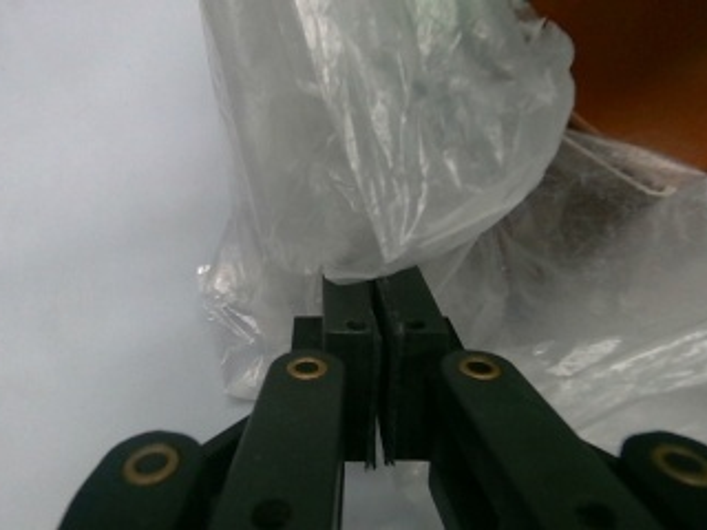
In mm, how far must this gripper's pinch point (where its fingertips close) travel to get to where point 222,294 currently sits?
34

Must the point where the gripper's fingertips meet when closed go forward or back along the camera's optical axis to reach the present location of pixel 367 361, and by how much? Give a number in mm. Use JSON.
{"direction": "back", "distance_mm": 37}

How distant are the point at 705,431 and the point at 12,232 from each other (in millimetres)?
178

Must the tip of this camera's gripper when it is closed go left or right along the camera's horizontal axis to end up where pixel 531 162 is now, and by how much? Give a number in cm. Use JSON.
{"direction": "right", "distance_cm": 3.3}

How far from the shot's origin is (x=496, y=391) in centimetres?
6.4

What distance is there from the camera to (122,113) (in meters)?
0.157

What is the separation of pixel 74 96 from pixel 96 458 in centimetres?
12.5

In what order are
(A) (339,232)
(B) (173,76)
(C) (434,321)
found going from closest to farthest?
(C) (434,321)
(A) (339,232)
(B) (173,76)

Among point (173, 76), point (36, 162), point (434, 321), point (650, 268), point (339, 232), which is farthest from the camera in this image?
point (173, 76)

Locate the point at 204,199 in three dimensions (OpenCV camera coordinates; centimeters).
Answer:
(-4.5, -1.9, 14.0)

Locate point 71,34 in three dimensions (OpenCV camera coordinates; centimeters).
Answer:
(-11.0, -9.0, 17.8)

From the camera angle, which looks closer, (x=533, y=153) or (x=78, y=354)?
(x=533, y=153)

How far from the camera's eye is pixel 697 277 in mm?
117

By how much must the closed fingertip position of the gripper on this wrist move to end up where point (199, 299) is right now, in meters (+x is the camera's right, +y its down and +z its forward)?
(-0.041, 0.001, 0.009)

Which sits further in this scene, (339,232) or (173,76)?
(173,76)

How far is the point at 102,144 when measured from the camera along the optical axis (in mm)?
151

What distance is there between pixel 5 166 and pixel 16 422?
3.37 inches

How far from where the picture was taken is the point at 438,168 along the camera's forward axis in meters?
0.094

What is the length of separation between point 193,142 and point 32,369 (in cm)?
8.1

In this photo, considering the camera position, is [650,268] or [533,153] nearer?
[533,153]

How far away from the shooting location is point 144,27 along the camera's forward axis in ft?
0.591

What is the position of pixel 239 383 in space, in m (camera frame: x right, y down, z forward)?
(-0.026, 0.027, 0.108)

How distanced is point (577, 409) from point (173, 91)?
154 mm

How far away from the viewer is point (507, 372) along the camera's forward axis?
0.223 ft

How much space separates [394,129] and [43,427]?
104 mm

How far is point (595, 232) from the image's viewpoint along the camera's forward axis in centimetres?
12.7

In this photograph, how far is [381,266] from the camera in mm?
95
